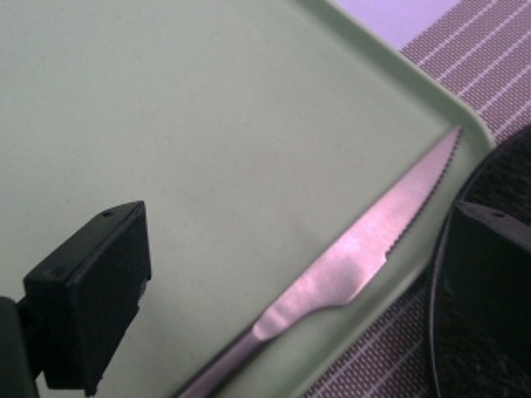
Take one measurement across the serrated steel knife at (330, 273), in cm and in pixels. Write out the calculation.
Actual size ≈ 2.2 cm
Endpoints: (316, 259), (354, 298)
Size in the image = √((354 − 316)² + (298 − 259)²) = 54 px
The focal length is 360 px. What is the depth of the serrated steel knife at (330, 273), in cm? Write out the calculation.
Depth = focal length × actual size ÷ size in the image = 360 × 2.2 ÷ 54 = 14.7 cm
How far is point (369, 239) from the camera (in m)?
0.153
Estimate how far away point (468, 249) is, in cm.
8.8
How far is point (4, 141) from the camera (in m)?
0.178
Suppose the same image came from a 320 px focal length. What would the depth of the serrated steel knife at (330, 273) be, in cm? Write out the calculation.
Depth = focal length × actual size ÷ size in the image = 320 × 2.2 ÷ 54 = 13.0 cm
